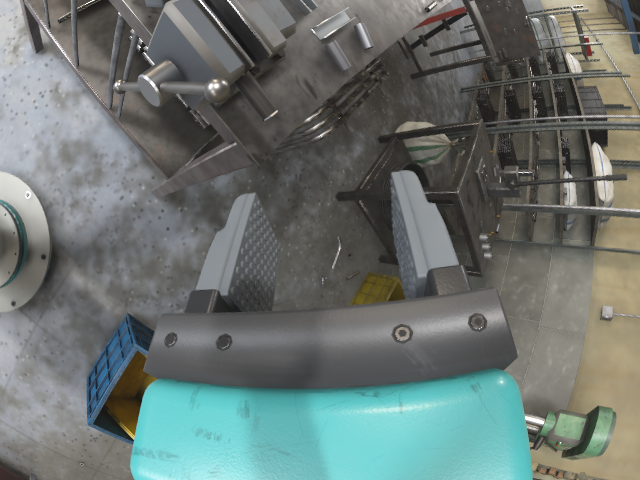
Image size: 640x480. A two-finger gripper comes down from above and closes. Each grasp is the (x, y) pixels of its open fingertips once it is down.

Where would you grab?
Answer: [[323, 41], [343, 75]]

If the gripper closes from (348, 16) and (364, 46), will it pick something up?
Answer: No

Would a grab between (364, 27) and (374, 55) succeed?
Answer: No

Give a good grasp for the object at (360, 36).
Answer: [[354, 23], [366, 52]]

